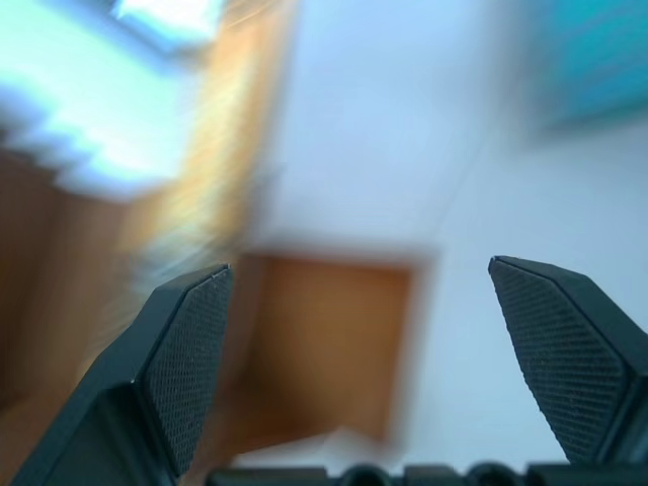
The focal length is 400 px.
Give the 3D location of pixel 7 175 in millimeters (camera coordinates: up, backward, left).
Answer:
(40, -225, 182)

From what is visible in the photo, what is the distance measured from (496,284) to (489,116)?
9.63 inches

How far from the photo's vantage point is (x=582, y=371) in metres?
0.07

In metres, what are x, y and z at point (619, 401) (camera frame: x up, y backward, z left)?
(-0.025, -0.062, -0.047)

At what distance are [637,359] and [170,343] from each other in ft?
0.25

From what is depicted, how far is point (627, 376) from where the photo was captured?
6.1cm

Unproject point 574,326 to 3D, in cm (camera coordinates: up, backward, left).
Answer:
(-1.5, -7.3, -4.6)

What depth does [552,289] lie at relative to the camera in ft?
0.26

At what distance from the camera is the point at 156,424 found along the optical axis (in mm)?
65

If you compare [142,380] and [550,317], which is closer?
[142,380]

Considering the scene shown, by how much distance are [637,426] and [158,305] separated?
0.08m

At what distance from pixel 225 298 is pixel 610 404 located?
83 mm

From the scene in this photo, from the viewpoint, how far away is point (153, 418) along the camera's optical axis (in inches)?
2.52

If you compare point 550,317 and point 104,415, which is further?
point 550,317

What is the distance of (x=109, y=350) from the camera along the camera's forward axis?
6.6 cm

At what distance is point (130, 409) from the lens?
2.42 inches

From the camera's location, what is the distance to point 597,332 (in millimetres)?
67

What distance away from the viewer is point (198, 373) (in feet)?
0.27

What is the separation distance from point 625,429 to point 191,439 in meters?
0.07
